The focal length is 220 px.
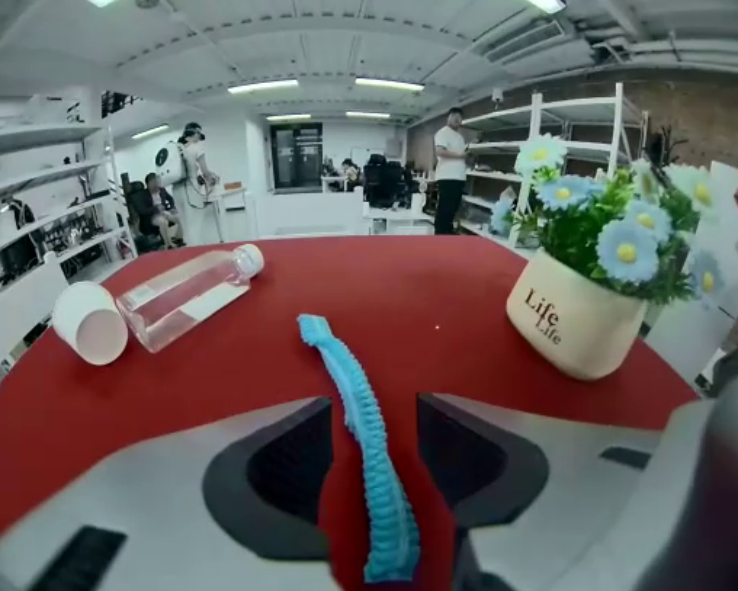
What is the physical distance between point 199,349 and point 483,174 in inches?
136.32

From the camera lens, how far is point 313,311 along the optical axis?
216mm

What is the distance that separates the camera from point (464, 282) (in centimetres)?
27.6

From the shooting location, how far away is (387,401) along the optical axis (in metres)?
0.14

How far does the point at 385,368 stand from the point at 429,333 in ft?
0.19

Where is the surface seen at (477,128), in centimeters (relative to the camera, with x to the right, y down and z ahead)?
(181.2, -280.3, 287.1)

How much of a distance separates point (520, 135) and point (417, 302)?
373.7 cm

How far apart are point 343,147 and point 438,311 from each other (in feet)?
22.68

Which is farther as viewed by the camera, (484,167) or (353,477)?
(484,167)

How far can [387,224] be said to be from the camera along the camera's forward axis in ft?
8.38

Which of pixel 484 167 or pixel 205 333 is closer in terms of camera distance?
pixel 205 333

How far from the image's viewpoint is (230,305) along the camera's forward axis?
0.22 m

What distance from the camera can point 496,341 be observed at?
18.2cm

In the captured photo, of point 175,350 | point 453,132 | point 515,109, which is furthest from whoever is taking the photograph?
point 453,132

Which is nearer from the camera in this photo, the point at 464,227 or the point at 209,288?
the point at 209,288

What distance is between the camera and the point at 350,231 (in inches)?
27.45

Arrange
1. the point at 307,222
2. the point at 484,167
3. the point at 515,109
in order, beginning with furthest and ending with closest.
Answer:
1. the point at 484,167
2. the point at 515,109
3. the point at 307,222

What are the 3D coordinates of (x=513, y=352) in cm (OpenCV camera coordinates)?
(12.7, 5.1, 16.9)

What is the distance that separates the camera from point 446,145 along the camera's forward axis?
2.49m

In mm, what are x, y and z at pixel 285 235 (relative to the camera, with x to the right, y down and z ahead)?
(-266, -188, 655)

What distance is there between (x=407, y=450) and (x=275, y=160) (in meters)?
7.53

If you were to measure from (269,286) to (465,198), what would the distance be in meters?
3.76

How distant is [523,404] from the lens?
0.413 feet
